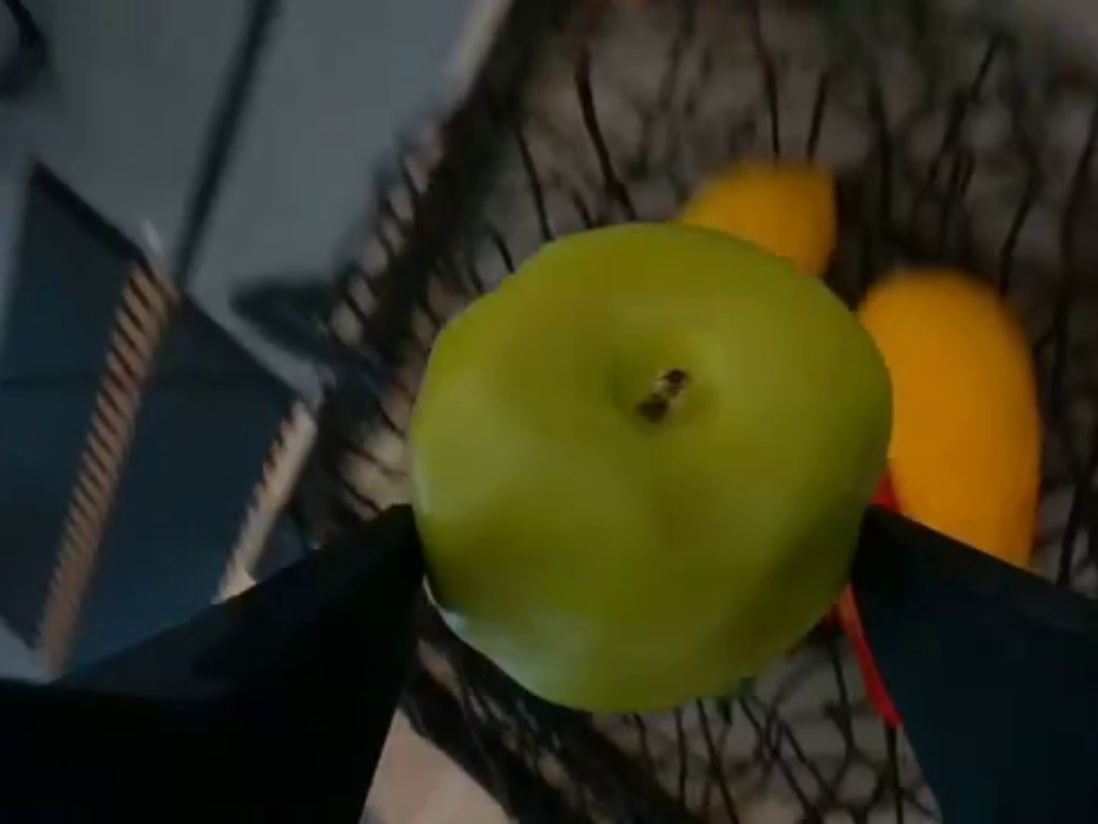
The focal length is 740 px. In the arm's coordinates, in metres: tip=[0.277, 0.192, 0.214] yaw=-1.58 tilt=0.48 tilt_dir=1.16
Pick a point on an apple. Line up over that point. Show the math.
Apple: pixel (648, 458)
Spot straight below the gripper: (647, 548)
Offset right in the image ≈ 0.006 m
Offset up in the image ≈ 0.017 m
Image right, in the arm's axes = (cos(yaw), sin(yaw)) = (cos(-1.58), sin(-1.58)) = (-0.009, -1.000)
Image up, in the arm's axes = (-sin(yaw), cos(yaw)) = (1.000, -0.009)
Move = offset right * image right + offset up * image up = 0.006 * (-0.009, -1.000) + 0.017 * (1.000, -0.009) = (0.017, -0.006) m
Target = tip + move = (0.277, 0.192) + (0.017, -0.006) = (0.294, 0.186) m
Distance to move = sqrt(0.017^2 + (-0.006)^2) = 0.018 m
Already lined up (within 0.02 m)? 0.018 < 0.02, so yes
